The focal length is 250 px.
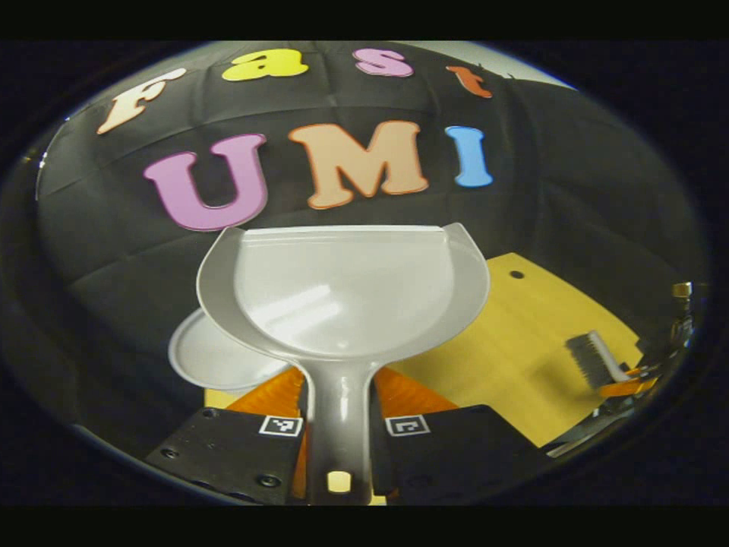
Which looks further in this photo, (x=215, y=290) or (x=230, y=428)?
(x=215, y=290)

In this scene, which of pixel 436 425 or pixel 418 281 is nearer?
pixel 436 425

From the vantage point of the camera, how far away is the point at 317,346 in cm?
13.4

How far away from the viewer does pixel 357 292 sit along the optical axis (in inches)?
6.14

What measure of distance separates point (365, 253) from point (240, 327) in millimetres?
98

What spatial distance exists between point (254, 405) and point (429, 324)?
107 mm

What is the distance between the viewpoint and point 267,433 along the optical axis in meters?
0.057

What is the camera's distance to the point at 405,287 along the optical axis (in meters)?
0.156

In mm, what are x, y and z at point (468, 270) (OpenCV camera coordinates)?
(67, -3, 146)

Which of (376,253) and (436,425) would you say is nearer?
(436,425)

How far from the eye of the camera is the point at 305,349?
0.432ft

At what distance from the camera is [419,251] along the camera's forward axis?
0.544ft

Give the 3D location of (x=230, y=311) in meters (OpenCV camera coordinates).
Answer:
(-0.080, 0.026, 0.129)

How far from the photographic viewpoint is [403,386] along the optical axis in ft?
0.326

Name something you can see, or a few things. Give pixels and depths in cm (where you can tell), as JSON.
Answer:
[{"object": "bench", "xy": [510, 357]}, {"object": "broom", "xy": [591, 358]}, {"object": "bin", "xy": [213, 361]}, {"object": "dustpan", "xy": [342, 292], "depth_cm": 15.6}]

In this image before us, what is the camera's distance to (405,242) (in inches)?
6.65

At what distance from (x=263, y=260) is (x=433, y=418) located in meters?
0.150
